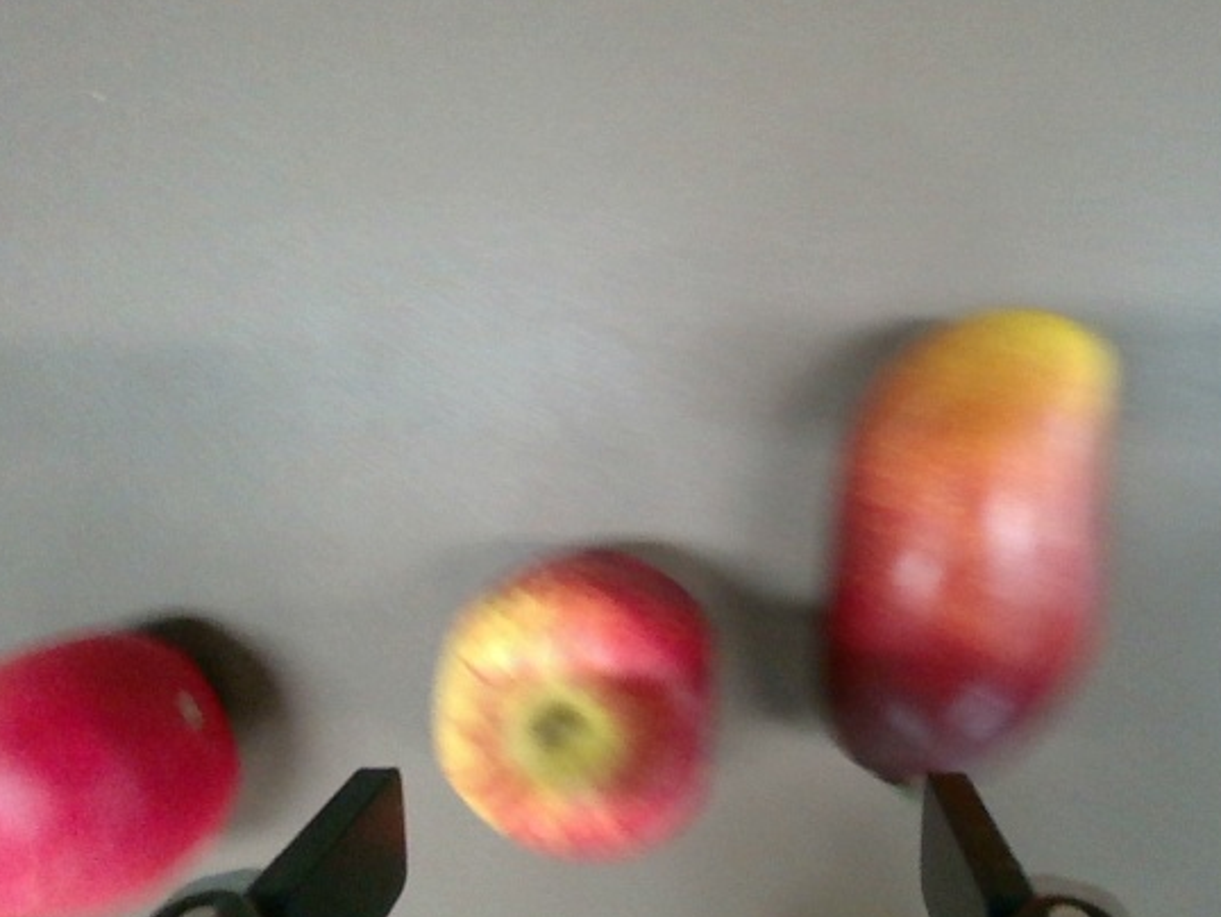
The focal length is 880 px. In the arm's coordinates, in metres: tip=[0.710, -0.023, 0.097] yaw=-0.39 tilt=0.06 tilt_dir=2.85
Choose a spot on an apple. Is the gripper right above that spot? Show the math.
Apple: at (570, 691)
Going straight down, the gripper lands at: (683, 738)
Error right in the image: about -0.025 m
Error up in the image: about 0.013 m
Image right, in the arm's axes = (cos(yaw), sin(yaw)) = (cos(-0.39), sin(-0.39)) = (0.925, -0.380)
Image up, in the arm's axes = (-sin(yaw), cos(yaw)) = (0.380, 0.925)
Move = error right * image right + error up * image up = -0.025 * (0.925, -0.380) + 0.013 * (0.380, 0.925) = (-0.018, 0.022) m
Target = tip + move = (0.710, -0.023) + (-0.018, 0.022) = (0.692, -0.001) m
Length of the move = sqrt((-0.018)^2 + 0.022^2) = 0.028 m
Lined up (within 0.02 m)? 0.028 >= 0.02, so no
